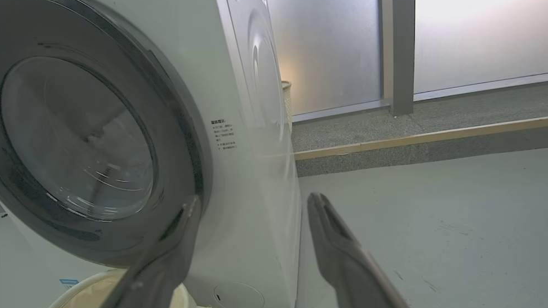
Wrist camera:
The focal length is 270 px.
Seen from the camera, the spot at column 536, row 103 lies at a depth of 1.126m.
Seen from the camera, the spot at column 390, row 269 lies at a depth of 0.696m.
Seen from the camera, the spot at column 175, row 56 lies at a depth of 0.382m.
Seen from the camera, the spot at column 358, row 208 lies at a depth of 0.948m.
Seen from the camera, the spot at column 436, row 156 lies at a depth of 1.111m.
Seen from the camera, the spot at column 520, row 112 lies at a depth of 1.081m.
